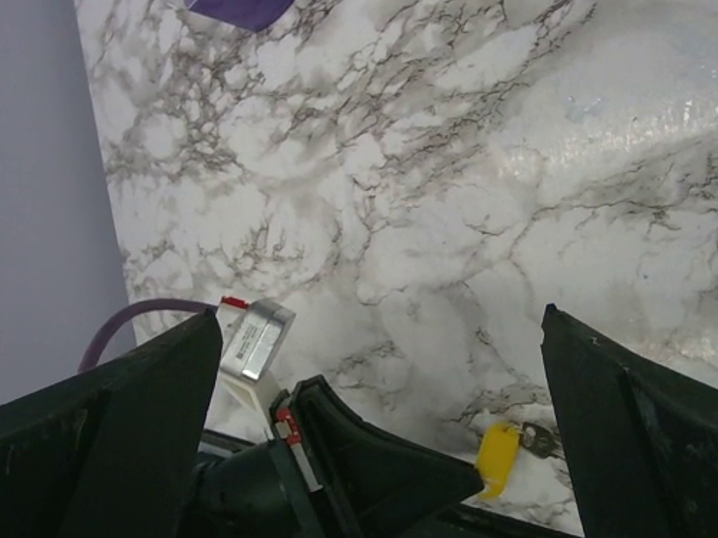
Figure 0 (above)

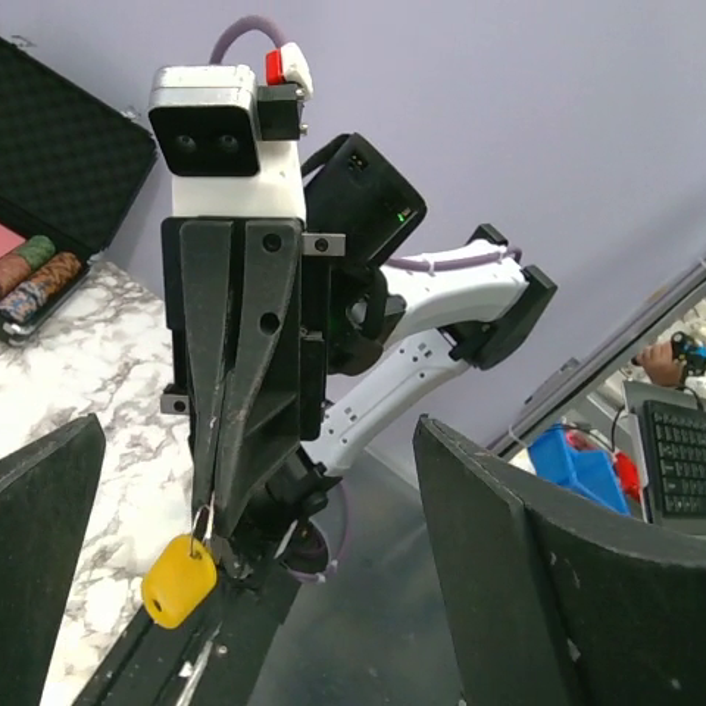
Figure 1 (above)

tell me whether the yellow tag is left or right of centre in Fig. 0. right
